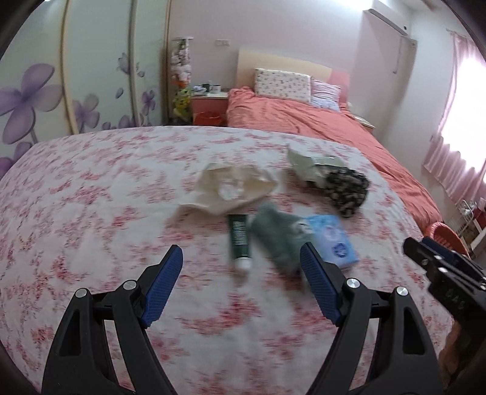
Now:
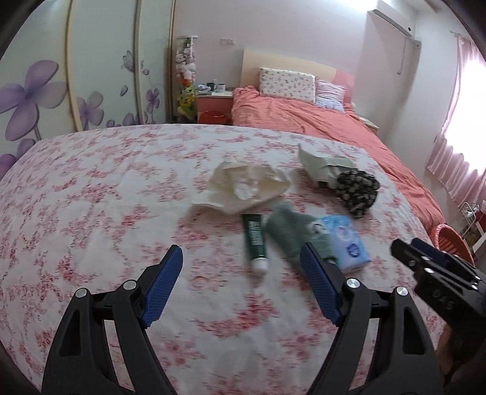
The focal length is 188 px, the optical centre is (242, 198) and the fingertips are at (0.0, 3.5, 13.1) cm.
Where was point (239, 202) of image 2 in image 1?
[224, 202]
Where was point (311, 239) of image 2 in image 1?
[296, 238]
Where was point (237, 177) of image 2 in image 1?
[222, 178]
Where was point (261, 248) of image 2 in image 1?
[245, 248]
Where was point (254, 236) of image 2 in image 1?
[238, 236]
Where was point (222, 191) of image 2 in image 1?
[209, 192]
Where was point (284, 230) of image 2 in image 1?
[269, 230]
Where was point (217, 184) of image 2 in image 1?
[204, 185]
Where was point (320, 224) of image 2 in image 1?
[305, 224]
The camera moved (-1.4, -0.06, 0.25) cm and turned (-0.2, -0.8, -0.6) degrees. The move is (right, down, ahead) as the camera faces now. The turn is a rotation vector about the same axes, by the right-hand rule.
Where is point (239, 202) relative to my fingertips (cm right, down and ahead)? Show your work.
In image 1: (224, 202)
Lens distortion: small
Corrected for the turn = (224, 202) rotated by (0.2, 0.8, 0.6) degrees = (227, 201)
Parallax in x = 227 − 239 = -12 px
Pixels from centre = 227 − 242 = -15 px
Depth = (focal length × move right − pixels from centre × move ahead) / parallax = (188 × (-1.4) − (-15) × 0.25) / (-12) = (-263.2 − (-3.75)) / (-12) = -259.45 / (-12) = 21.6 cm
Right of the camera = (x − centre x) × depth / focal length = (239 − 242) × 21.6 / 188 = -0.3 cm
Down from the camera = (y − centre y) × depth / focal length = (202 − 198) × 21.6 / 188 = 0.5 cm
Offset = (right, down, depth) − fingertips = (-0.3, 0.5, 21.6) − (0.0, 3.5, 13.1) = (-0.3, -3.0, 8.5) cm
Is that point where the fingertips would close? no
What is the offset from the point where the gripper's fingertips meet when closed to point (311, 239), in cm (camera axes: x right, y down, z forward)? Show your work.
In image 1: (296, 238)
Lens distortion: too large to triangulate
Estimated depth ≈ 18.0 cm
Right of the camera ≈ 7.1 cm
Down from the camera ≈ 4.2 cm
Offset = (right, down, depth) − fingertips = (7.1, 4.2, 18.0) − (0.0, 3.5, 13.1) = (7.1, 0.7, 4.9) cm
Is that point where the fingertips would close? no
